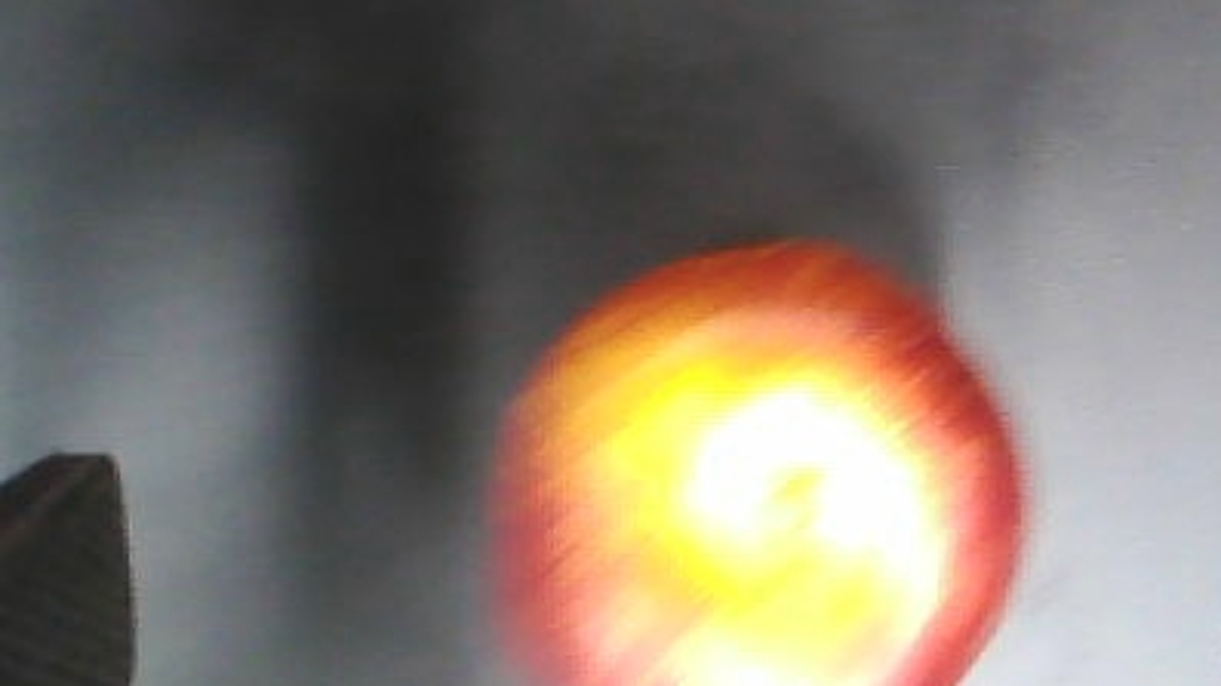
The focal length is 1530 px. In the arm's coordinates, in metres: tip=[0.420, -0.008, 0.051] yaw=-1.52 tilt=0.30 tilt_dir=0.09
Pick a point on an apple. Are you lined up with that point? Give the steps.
Apple: at (761, 487)
Going straight down, the gripper lands at: (695, 419)
Error right in the image ≈ 0.008 m
Error up in the image ≈ -0.007 m
Image right, in the arm's axes = (cos(yaw), sin(yaw)) = (cos(-1.52), sin(-1.52)) = (0.051, -0.999)
Image up, in the arm's axes = (-sin(yaw), cos(yaw)) = (0.999, 0.051)
Move = error right · image right + error up · image up = 0.008 · (0.051, -0.999) + (-0.007) · (0.999, 0.051) = (-0.007, -0.008) m
New position = tip + move = (0.420, -0.008) + (-0.007, -0.008) = (0.413, -0.016) m
Length of the move = √((-0.007)² + (-0.008)²) = 0.011 m
Lined up (within 0.02 m)? 0.011 < 0.02, so yes
